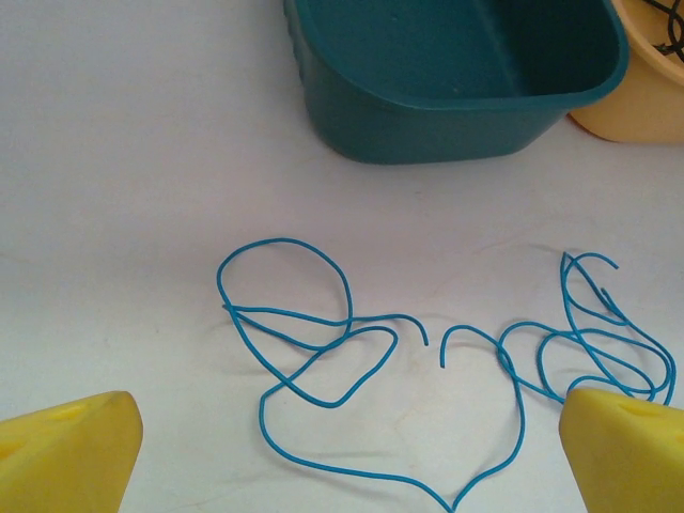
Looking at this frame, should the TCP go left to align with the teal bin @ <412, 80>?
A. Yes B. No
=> B. No
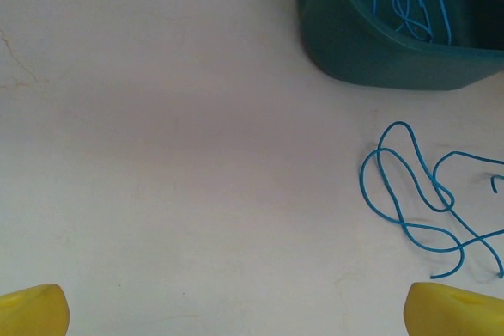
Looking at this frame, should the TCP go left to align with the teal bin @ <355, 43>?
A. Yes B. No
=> B. No
